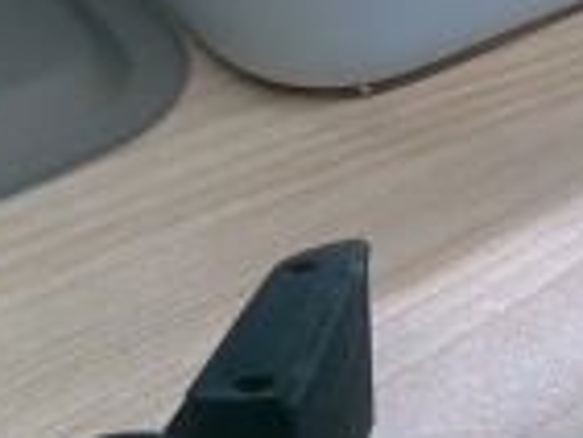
[INFO] distance from camera to the spot at x=564, y=415: 12.7 cm
[INFO] distance from camera to the spot at x=51, y=369: 14.0 cm
[INFO] distance from camera to the spot at x=221, y=212: 15.9 cm
